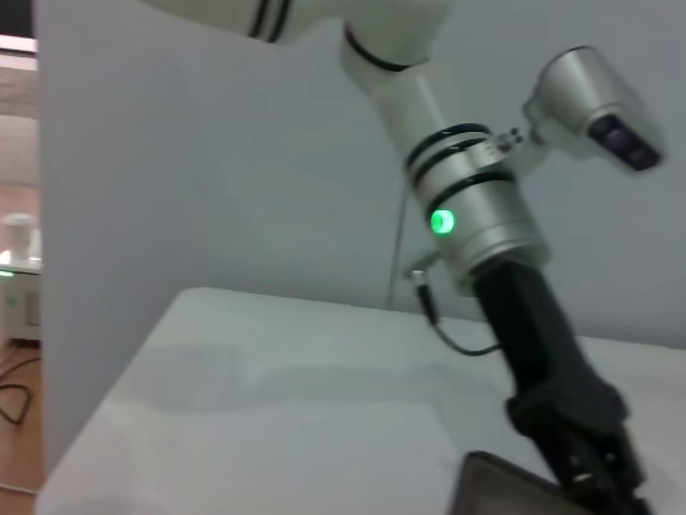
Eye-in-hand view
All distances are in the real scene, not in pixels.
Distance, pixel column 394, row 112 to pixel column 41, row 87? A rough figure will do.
40 centimetres
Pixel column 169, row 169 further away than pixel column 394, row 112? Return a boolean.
true
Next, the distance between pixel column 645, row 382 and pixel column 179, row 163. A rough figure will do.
49 centimetres
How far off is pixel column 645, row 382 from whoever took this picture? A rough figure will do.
71 centimetres
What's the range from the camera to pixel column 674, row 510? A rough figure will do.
52 centimetres
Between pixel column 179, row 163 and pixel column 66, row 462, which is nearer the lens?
pixel column 66, row 462
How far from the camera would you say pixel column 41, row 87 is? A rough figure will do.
71 centimetres
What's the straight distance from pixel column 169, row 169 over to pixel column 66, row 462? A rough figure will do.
34 centimetres
